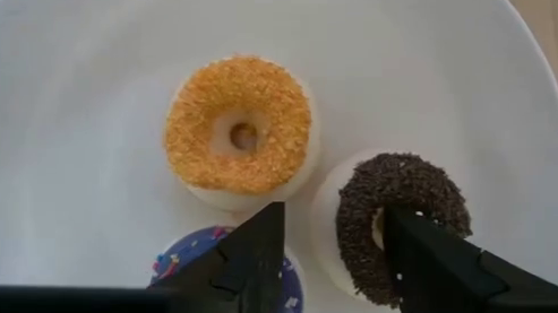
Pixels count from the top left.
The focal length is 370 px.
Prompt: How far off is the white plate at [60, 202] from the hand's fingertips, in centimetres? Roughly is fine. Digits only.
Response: 9

